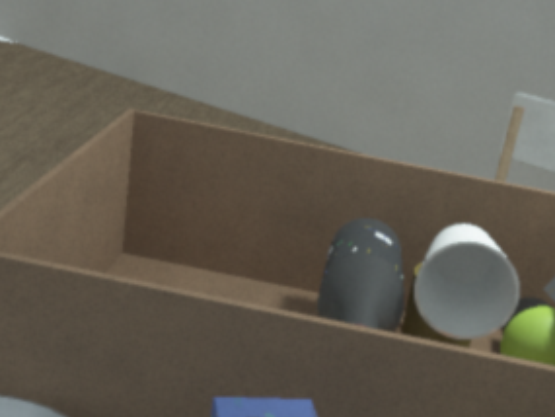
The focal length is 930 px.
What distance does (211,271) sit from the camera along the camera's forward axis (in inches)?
41.68

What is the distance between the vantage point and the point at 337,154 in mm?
990

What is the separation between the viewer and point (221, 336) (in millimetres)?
636

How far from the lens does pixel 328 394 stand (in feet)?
2.095

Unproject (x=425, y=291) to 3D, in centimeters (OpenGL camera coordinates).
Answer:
(13.2, -7.4, -82.1)

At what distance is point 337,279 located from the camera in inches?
31.12

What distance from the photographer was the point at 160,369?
2.142 ft

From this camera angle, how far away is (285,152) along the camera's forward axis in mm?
999

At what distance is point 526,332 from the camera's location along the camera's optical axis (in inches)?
31.02

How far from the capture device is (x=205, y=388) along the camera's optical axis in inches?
25.69

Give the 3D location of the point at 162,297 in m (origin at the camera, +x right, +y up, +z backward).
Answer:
(-0.078, -0.060, -0.633)
